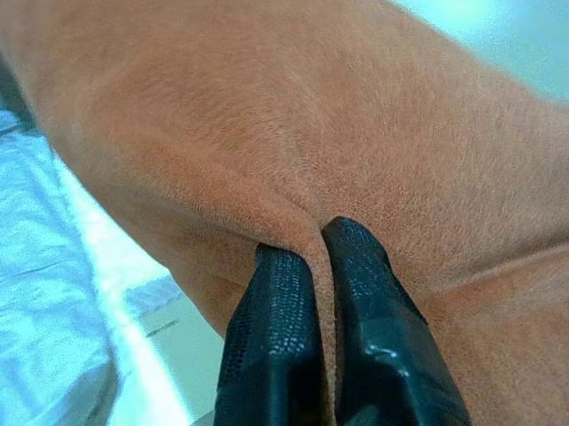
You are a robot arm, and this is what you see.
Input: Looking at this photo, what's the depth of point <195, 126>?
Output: 10.6 centimeters.
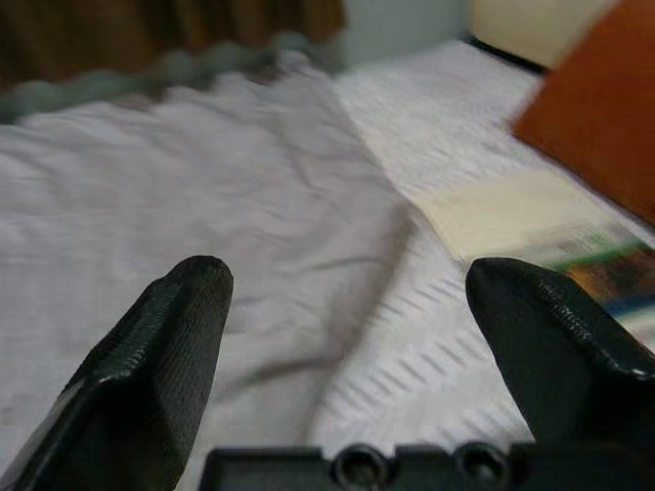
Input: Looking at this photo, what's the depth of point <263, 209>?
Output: 60.5 centimeters.
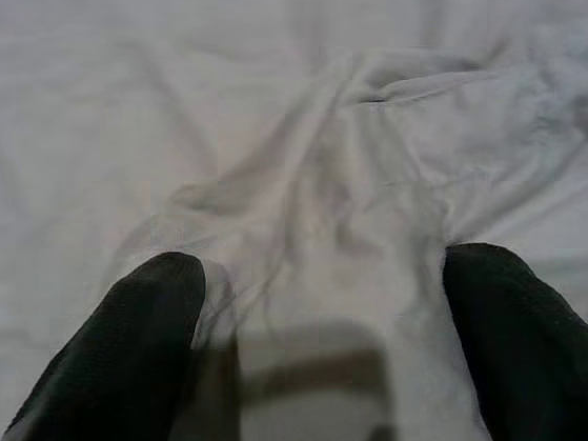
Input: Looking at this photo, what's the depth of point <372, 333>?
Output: 7.8 centimeters.
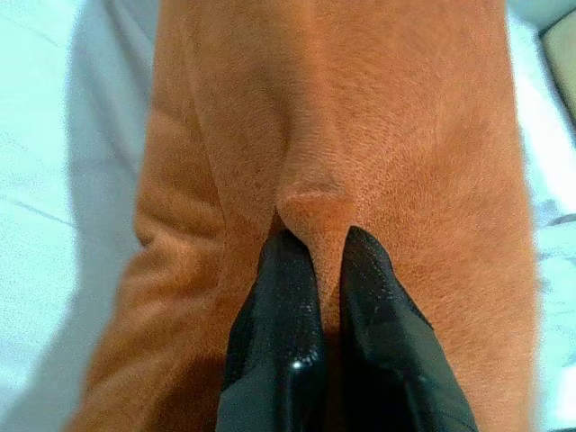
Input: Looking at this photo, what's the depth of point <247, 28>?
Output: 11.1 centimeters.
